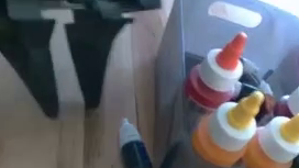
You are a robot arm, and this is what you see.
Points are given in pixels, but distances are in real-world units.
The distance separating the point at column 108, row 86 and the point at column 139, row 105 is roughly 0.033 metres.
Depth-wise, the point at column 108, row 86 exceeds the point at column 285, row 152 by 0.121 metres.
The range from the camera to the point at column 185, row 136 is 0.218 metres.
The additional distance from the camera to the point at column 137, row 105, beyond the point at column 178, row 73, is 0.066 metres.
